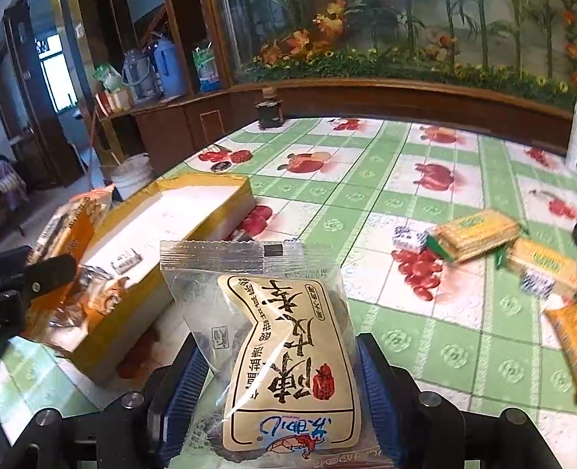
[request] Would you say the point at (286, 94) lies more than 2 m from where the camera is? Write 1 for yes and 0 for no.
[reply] 0
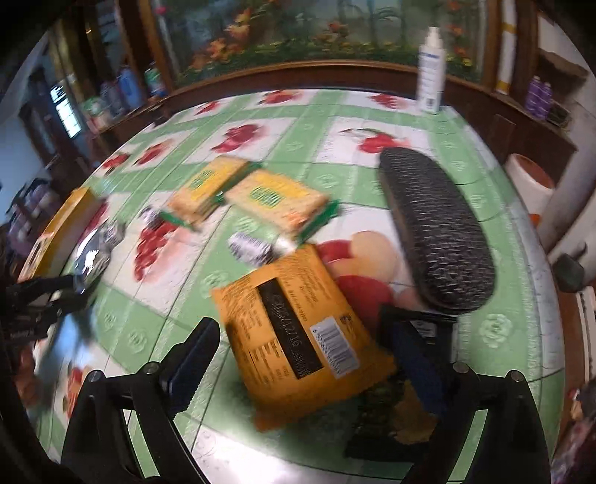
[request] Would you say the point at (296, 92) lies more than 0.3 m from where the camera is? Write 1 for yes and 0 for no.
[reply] 1
